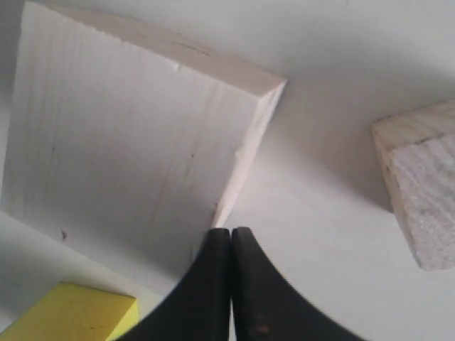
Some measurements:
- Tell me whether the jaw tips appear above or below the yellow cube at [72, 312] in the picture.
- The jaw tips appear above the yellow cube at [72, 312] in the picture.
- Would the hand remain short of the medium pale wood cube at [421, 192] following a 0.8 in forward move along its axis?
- No.
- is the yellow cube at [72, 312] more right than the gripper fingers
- No.
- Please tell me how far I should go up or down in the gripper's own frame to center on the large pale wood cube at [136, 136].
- It's 4.0 cm up in the gripper's frame.
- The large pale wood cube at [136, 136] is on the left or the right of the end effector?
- Easy: left.
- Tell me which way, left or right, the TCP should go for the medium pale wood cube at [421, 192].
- Right, judging by the image.
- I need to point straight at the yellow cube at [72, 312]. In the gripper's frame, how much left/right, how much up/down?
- It's 9.9 cm left and 9.9 cm down.
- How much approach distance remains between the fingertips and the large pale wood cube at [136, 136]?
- 0.8 cm along the approach axis.
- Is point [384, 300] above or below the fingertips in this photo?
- In the photo, point [384, 300] is below the fingertips.
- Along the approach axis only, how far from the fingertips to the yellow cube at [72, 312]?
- Something like 7.8 cm.
